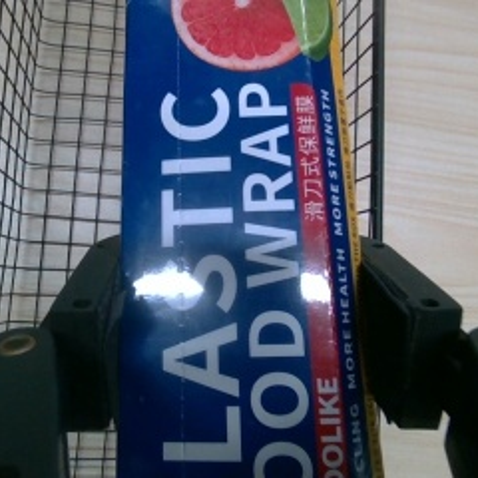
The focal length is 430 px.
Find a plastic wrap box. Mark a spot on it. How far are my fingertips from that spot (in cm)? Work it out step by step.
Where the fingertips would meet: pixel (232, 267), depth ≈ 11.4 cm
Plastic wrap box: pixel (232, 247), depth ≈ 8.2 cm
Ahead = object depth - fingertip depth = 8.2 - 11.4 = -3.2 cm
Right of the fingertips ≈ -0.3 cm
Down from the fingertips ≈ -0.6 cm
Distance = √(ahead² + right² + down²) = √((-3.2)² + (-0.3)² + (-0.6)²) = 3.3 cm
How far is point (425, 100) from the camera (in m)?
0.256
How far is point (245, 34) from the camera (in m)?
0.091
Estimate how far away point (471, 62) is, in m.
0.263
